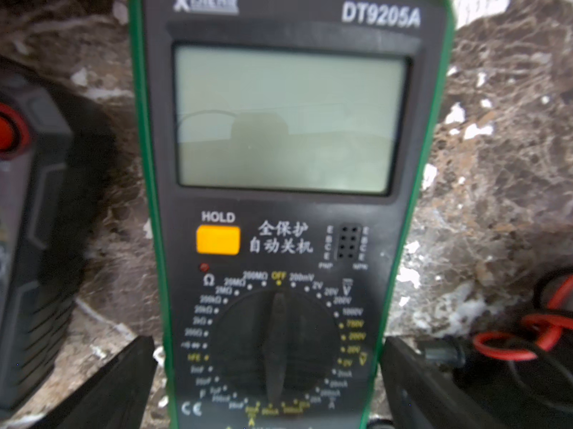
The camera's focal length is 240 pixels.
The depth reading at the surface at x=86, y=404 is 6 cm.
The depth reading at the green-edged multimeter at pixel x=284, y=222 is 7 cm.
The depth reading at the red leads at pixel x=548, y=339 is 9 cm.
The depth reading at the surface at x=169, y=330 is 7 cm.
